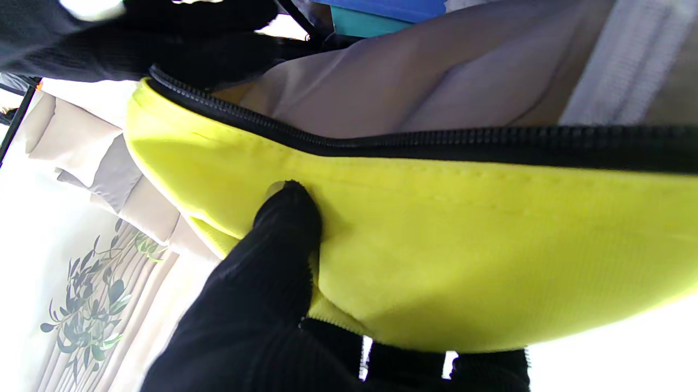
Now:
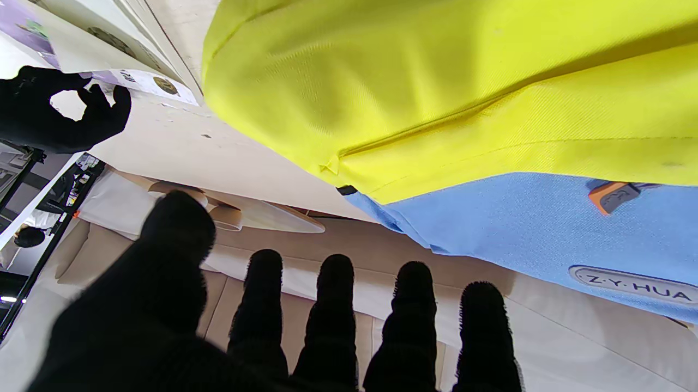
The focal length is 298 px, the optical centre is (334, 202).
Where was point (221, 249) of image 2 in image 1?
hidden
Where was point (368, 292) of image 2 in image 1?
hidden
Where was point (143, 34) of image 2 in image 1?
out of view
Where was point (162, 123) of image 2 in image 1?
out of view
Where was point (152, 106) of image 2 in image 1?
out of view
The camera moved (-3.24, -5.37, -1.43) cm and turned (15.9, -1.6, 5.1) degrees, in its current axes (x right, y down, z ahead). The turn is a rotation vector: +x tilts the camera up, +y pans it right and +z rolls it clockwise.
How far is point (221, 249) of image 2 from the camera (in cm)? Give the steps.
In image 1: hidden, so can't triangulate
Depth ≈ 78.9 cm
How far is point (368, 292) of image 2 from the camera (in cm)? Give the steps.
In image 1: hidden, so can't triangulate
Depth ≈ 58.0 cm
